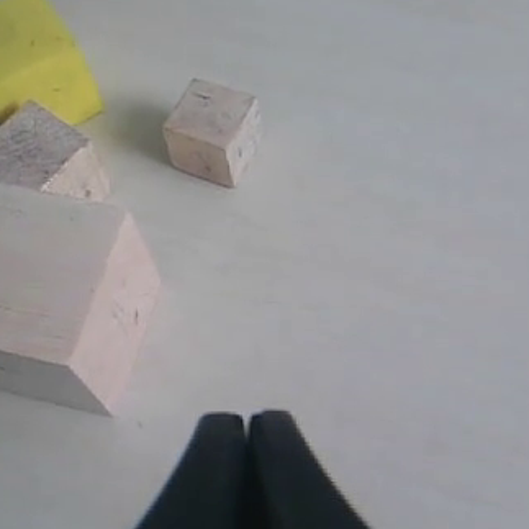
- The smallest bare wood cube at (x=212, y=131) stays where it is. Does the smaller bare wood cube at (x=41, y=158) need to be moved left or right to reach it?
A) left
B) right
- B
- With the large pale wood cube at (x=38, y=292) as the reference, is the smallest bare wood cube at (x=212, y=131) to its left or right in the image?
A) left
B) right
- B
- Is the 0.1m finger gap too small to fit the smallest bare wood cube at (x=212, y=131)?
A) No
B) Yes
- A
- which way must the yellow cube at (x=25, y=51) travel sideways to end up centred in the photo?
A) left
B) right
- B
- Judging by the image, which way, down or up, should the large pale wood cube at (x=38, y=292) go to reach the smallest bare wood cube at (x=212, y=131)?
A) down
B) up
- B
- In this photo, would you say the yellow cube at (x=25, y=51) is down or up from the smaller bare wood cube at (x=41, y=158)?
A) down
B) up
- B
